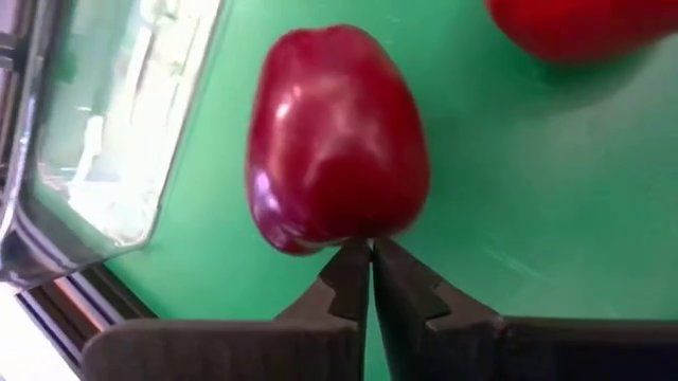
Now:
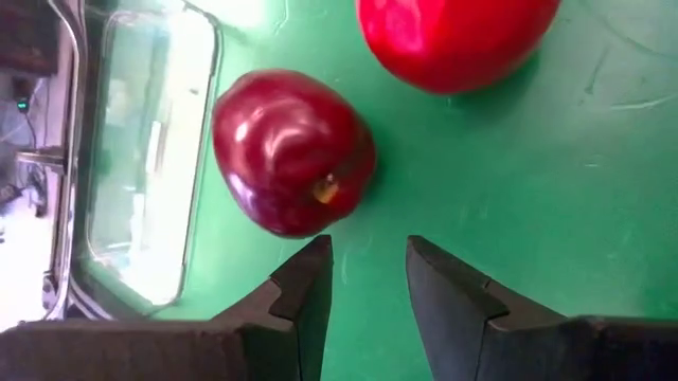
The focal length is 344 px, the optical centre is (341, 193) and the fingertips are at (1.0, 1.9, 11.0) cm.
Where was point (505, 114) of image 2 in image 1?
[600, 101]
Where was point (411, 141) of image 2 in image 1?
[476, 109]
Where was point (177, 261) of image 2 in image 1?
[151, 203]
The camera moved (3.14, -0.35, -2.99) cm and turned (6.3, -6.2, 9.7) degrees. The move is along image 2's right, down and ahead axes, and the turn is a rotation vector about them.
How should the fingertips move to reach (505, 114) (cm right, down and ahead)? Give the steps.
Same point in image 1: (600, 101)
Lens distortion: small
With the camera's turn undone = (600, 101) rotated by (-6.3, 6.2, -9.7) degrees = (636, 86)
Shift in x = 636 - 505 = 131 px
Pixels from centre = 636 - 341 = 295 px
Depth = (focal length * move right - pixels from centre * move ahead) / shift = (344 * 3.14 - 295 * (-2.99)) / 131 = (1080.16 - (-882.05)) / 131 = 1962.21 / 131 = 15.0 cm
Right of the camera = (x - centre x) * depth / focal length = (505 - 341) * 15.0 / 344 = 7.2 cm
Down from the camera = (y - centre y) * depth / focal length = (114 - 193) * 15.0 / 344 = -3.4 cm
Offset = (right, down, depth) - fingertips = (7.2, -3.4, 15.0) - (1.0, 1.9, 11.0) = (6.2, -5.3, 4.0) cm
Would closing now pinch that exact spot? no
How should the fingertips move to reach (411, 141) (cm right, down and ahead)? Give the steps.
Same point in image 1: (476, 109)
Lens distortion: small
With the camera's turn undone = (476, 109) rotated by (-6.3, 6.2, -9.7) degrees = (503, 120)
Shift in x = 503 - 411 = 92 px
Pixels from centre = 503 - 341 = 162 px
Depth = (focal length * move right - pixels from centre * move ahead) / shift = (344 * 3.14 - 162 * (-2.99)) / 92 = (1080.16 - (-484.38)) / 92 = 1564.54 / 92 = 17.0 cm
Right of the camera = (x - centre x) * depth / focal length = (411 - 341) * 17.0 / 344 = 3.5 cm
Down from the camera = (y - centre y) * depth / focal length = (141 - 193) * 17.0 / 344 = -2.6 cm
Offset = (right, down, depth) - fingertips = (3.5, -2.6, 17.0) - (1.0, 1.9, 11.0) = (2.5, -4.5, 6.0) cm
Would closing now pinch that exact spot? no
